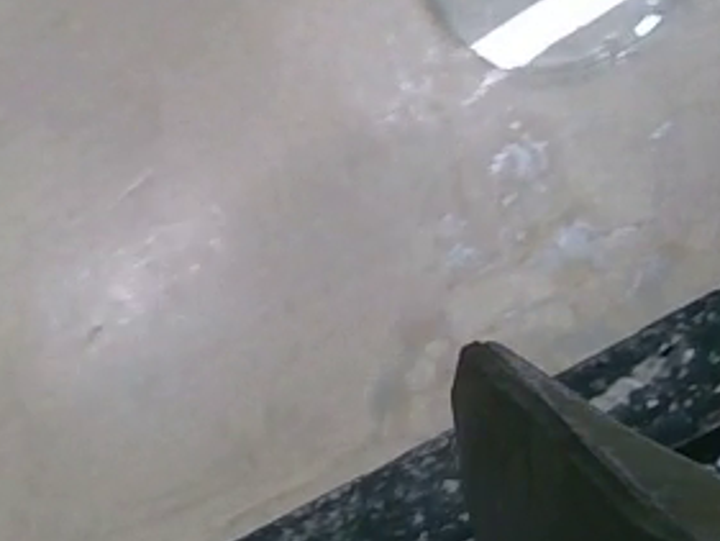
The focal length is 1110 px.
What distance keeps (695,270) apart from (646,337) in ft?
0.063

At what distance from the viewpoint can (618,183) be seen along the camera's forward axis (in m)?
0.251

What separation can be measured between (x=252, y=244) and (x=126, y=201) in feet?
0.096

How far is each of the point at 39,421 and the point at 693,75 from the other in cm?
16.4

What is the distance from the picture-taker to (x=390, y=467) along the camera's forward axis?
27.3cm

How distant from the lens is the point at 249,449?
264mm

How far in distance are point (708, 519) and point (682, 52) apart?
16.8 centimetres

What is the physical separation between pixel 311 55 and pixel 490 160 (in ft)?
0.151

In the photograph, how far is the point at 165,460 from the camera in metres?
0.262

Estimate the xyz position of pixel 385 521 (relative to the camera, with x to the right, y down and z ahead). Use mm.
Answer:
(5, 61, 279)

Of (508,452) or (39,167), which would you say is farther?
(39,167)

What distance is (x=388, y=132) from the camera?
0.777ft

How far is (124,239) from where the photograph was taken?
23.7 cm

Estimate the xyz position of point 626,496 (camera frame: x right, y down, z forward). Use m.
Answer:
(0.021, 0.018, 0.095)

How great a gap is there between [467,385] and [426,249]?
107mm

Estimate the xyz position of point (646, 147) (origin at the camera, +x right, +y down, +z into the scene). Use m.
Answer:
(0.062, -0.027, 0.248)

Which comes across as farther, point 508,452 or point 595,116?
point 595,116

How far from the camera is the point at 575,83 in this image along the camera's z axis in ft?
0.785

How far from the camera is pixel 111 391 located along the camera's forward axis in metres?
0.252

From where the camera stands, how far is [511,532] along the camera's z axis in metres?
0.124
